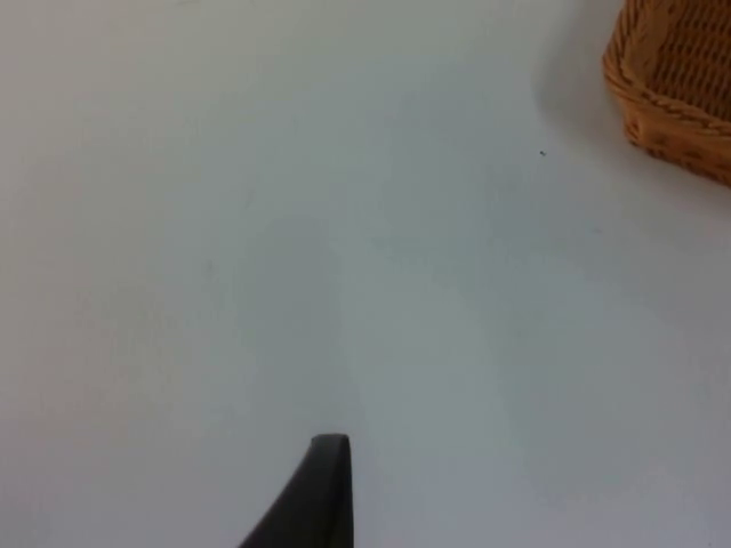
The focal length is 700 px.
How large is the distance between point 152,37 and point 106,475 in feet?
0.901

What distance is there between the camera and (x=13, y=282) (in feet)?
1.279

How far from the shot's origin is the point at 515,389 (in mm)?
382

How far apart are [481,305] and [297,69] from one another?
0.636 ft

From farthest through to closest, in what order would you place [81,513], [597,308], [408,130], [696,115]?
[408,130], [597,308], [696,115], [81,513]

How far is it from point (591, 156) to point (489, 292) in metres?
0.115

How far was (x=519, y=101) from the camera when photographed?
1.480 feet

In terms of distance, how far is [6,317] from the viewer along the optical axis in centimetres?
38.2

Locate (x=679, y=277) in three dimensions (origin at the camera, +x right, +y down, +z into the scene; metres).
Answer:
(0.180, -0.005, 0.411)

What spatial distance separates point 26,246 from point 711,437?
0.390 meters

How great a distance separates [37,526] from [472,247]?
0.891 feet

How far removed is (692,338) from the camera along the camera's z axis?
39.7cm

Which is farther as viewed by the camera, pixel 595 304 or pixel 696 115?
pixel 595 304

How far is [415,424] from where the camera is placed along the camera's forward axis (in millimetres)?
372

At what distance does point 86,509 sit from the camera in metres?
0.349

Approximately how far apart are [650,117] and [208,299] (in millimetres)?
261

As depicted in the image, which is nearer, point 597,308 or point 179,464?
point 179,464

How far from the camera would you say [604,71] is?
1.277ft

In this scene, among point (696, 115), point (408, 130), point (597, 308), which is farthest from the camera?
point (408, 130)

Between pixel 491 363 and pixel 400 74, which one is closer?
pixel 491 363

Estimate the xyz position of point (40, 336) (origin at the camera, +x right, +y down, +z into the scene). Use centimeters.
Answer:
(-17.7, 2.7, 38.0)

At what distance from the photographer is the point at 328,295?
0.396m

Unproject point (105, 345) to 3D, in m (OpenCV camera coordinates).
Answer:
(-0.142, 0.032, 0.380)
